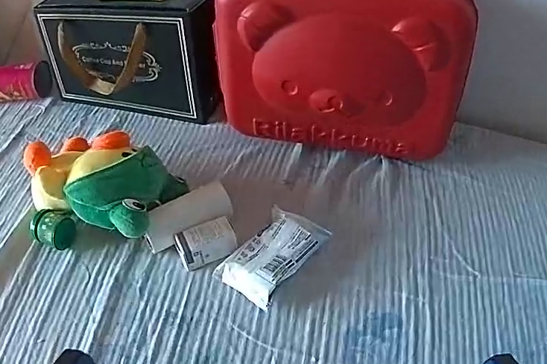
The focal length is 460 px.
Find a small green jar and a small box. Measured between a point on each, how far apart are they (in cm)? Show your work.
Small green jar: pixel (54, 230), depth ~ 48.0 cm
Small box: pixel (207, 245), depth ~ 47.6 cm
Gap in the image plane ~ 18.3 cm
Depth gap = 48.0 - 47.6 = 0.4 cm
Straight-line distance = sqrt(gap in the image plane**2 + depth gap**2) = sqrt(18.3**2 + 0.4**2) = 18.3 cm
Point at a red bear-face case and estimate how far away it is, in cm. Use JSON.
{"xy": [345, 48], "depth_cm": 45.3}
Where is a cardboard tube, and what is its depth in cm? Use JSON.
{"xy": [192, 204], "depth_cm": 49.3}
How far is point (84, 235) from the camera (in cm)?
51.8
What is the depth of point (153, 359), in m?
0.42
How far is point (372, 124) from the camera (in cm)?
52.9
